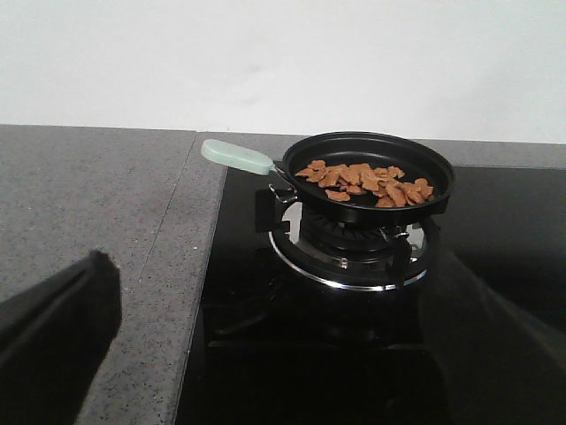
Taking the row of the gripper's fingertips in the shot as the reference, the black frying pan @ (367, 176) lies above it.
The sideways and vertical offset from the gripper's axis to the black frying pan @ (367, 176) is 0.088 meters right and 0.062 meters down.
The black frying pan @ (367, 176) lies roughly 0.330 meters from the fingertips.
